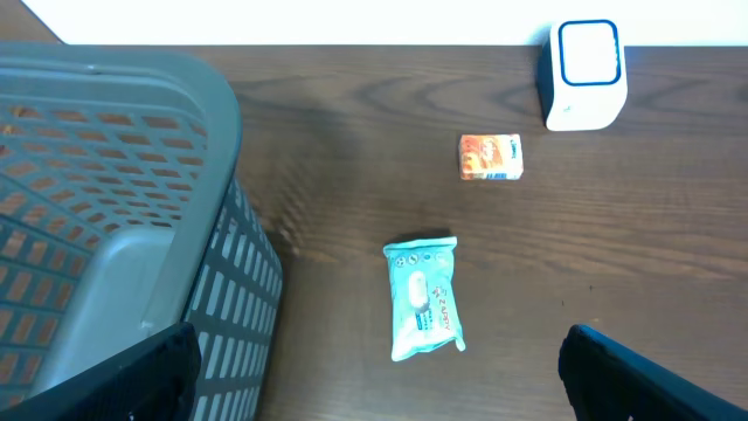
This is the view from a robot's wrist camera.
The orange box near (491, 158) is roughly 8 cm across.
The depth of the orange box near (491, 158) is 47 cm.
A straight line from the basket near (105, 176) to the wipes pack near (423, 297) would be 33 cm long.
